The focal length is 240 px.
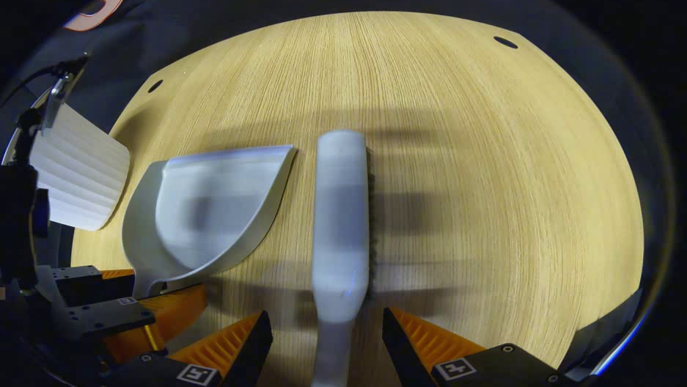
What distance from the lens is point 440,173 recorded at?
18.7 centimetres

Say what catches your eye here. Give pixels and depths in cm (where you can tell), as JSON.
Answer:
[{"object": "bin", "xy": [78, 171]}, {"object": "dustpan", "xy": [207, 208], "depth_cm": 20.0}, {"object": "broom", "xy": [339, 222]}]

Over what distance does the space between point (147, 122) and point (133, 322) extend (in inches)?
15.59

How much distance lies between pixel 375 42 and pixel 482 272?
346mm

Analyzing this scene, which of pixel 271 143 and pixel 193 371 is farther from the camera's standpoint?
pixel 271 143

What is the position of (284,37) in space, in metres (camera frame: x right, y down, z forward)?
(-0.089, -0.310, 0.314)

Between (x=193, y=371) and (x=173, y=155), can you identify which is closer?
(x=193, y=371)

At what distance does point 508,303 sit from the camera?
13.6 centimetres

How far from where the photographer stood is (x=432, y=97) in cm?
22.1

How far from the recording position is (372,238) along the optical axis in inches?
6.81

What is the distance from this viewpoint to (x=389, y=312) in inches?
4.88

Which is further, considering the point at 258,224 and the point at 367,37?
the point at 367,37

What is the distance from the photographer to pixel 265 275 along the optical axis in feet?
0.56

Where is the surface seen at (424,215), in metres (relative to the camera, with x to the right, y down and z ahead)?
(0.063, 0.018, 0.174)

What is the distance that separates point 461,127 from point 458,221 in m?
0.11

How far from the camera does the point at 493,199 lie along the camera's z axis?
171 millimetres

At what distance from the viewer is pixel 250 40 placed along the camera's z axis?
329 millimetres

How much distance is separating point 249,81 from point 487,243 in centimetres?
34.6
